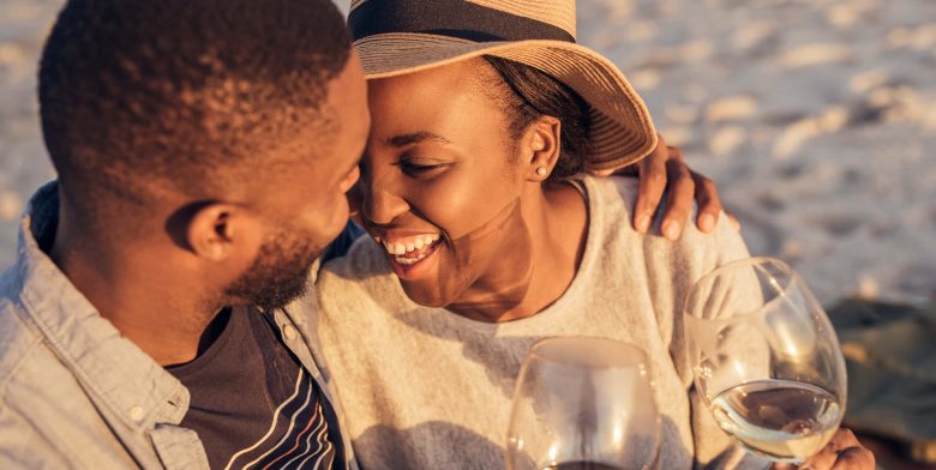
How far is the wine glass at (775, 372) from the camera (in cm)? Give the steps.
Opposite edges: (771, 257), (771, 461)
True size ≈ 13.0 cm
Size in the image = 461 − 257 = 204 px
Focal length ≈ 1200 px
Depth = focal length × true size ÷ size in the image = 1200 × 13.0 ÷ 204 = 76.5 cm
